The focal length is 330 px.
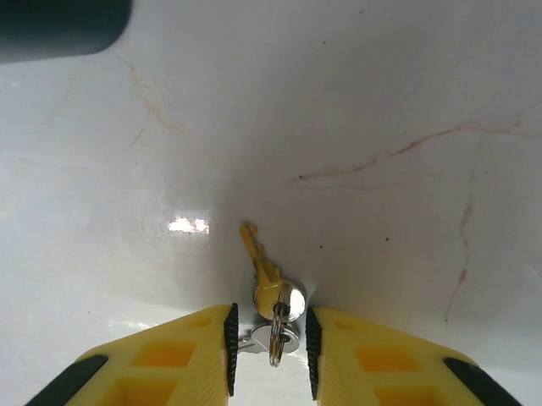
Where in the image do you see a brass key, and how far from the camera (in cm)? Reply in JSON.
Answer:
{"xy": [264, 275], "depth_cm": 8.5}

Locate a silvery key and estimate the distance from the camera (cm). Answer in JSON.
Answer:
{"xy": [284, 341], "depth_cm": 9.4}

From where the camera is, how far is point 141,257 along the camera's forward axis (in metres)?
0.094

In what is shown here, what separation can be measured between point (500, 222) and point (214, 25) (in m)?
0.072

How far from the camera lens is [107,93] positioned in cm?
7.6

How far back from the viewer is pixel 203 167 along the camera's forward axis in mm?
79

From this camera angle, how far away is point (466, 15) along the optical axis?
0.186 ft

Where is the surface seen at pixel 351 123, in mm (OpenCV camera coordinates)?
(17, -16, 68)

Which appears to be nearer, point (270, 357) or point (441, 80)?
point (441, 80)

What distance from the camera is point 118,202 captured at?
0.288 ft

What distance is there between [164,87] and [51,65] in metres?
0.029

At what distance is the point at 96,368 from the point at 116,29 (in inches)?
2.64

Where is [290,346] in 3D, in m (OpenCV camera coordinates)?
(0.007, 0.042, 0.095)

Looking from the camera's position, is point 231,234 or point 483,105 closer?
point 483,105

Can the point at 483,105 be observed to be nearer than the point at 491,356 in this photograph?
Yes

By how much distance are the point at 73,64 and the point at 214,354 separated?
0.234 ft

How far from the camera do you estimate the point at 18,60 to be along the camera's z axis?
0.077 m

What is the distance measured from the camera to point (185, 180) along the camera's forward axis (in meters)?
0.081

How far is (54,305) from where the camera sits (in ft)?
0.362
